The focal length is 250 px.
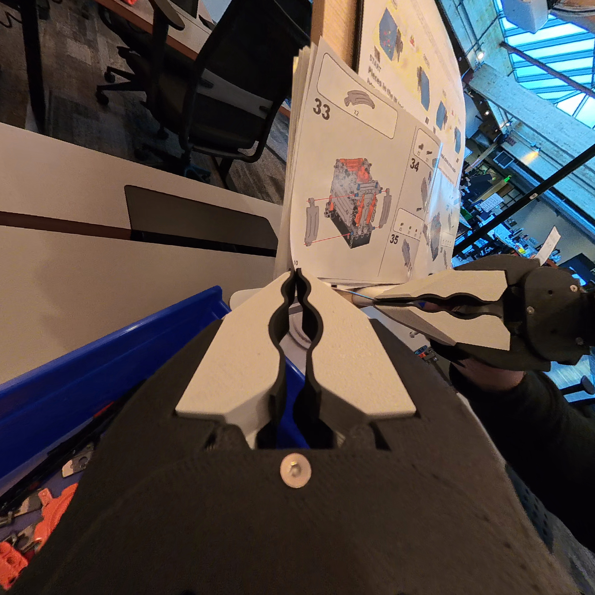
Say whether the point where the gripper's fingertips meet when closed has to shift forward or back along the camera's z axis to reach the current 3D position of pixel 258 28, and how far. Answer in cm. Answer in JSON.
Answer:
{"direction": "forward", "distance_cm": 68.9}

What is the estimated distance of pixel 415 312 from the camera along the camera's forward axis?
187 millimetres

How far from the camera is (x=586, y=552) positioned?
1.527m

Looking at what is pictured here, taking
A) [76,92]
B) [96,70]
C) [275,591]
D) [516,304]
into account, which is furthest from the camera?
[96,70]

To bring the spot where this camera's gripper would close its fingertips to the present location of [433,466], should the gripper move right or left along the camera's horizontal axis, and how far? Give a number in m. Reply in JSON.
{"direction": "right", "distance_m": 0.029}

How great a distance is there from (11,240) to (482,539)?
0.376 metres

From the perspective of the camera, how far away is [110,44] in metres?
2.201

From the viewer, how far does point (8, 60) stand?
139.3 cm

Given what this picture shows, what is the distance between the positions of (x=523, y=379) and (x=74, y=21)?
3659 millimetres

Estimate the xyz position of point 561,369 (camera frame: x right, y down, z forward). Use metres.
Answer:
(3.548, 0.972, 3.353)

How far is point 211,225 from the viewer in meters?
0.419

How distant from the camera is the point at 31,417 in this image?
13.8cm

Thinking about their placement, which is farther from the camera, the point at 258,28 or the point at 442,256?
the point at 258,28

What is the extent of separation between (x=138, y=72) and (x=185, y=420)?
4.908 feet

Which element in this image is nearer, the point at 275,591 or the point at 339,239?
the point at 275,591

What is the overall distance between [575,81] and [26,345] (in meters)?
7.541

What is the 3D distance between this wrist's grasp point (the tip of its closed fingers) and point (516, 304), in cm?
17.9

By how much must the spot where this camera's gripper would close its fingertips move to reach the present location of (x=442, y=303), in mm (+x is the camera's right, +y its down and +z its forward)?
(123, 20, 59)

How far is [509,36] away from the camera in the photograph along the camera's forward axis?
4626 mm

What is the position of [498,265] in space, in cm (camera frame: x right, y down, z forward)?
(16.0, -2.6, 19.9)

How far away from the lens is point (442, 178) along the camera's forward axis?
0.976ft

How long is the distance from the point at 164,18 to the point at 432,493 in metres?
1.344

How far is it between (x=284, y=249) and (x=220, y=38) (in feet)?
3.619

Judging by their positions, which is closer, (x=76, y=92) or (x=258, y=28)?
(x=258, y=28)

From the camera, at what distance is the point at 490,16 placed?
4556mm

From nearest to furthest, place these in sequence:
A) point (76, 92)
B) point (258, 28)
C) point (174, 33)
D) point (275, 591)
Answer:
point (275, 591), point (258, 28), point (174, 33), point (76, 92)

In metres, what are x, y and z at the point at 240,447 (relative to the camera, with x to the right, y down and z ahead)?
(-0.013, 0.034, 0.056)
